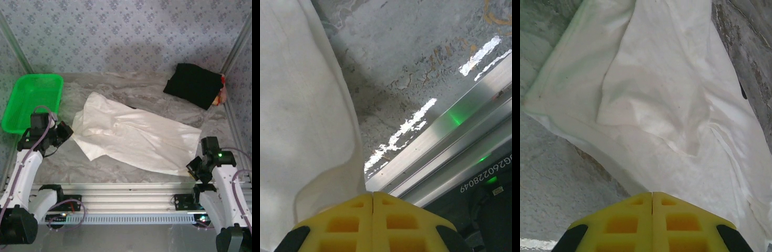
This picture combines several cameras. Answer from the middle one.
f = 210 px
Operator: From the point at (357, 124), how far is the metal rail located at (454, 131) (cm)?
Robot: about 6.4 centimetres
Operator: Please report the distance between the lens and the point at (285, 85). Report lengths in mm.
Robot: about 133 millimetres
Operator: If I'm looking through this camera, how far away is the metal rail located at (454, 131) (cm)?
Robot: about 14.0 centimetres
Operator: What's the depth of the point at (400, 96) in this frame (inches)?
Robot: about 5.1 inches
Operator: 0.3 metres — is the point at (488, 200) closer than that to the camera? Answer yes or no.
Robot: yes
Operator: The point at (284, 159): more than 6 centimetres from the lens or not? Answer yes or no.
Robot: yes
